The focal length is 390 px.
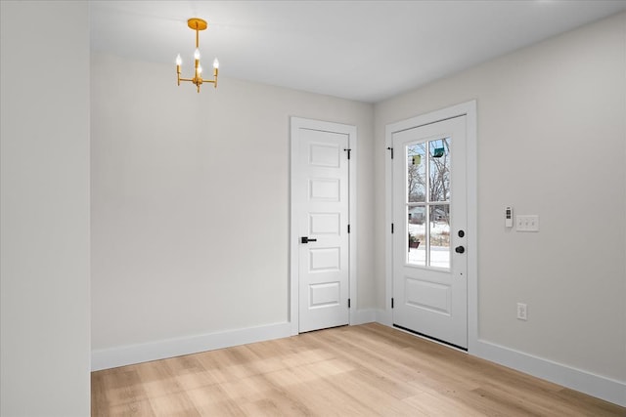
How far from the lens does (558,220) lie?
9.14 ft

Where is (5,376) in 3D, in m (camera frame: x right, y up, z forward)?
(-0.80, -0.44, 1.00)

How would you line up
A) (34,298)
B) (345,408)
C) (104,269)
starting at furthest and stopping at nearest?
(104,269)
(345,408)
(34,298)

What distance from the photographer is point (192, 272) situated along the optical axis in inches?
136

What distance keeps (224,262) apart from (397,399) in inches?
75.2

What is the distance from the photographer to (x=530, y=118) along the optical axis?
298 centimetres

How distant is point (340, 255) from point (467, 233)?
141 centimetres

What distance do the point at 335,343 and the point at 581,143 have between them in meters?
2.64

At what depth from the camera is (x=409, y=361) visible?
3.23m

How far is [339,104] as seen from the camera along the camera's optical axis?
436cm

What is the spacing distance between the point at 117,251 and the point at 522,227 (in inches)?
128

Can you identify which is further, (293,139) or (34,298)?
(293,139)

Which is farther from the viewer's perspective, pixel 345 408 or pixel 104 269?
pixel 104 269

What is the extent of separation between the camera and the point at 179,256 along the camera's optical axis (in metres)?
3.41

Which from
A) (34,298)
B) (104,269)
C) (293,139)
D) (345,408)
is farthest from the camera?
(293,139)

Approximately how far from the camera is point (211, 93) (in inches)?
141

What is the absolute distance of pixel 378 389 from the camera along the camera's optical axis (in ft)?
8.90

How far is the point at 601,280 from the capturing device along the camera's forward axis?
2.56 meters

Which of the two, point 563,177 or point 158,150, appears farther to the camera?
point 158,150

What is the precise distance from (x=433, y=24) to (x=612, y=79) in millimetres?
1211

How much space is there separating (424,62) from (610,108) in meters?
1.41

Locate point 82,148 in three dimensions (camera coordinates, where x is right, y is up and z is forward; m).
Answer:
(-0.65, 0.17, 1.09)

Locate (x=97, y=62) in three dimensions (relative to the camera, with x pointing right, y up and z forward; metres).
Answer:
(-1.75, 1.19, 3.13)
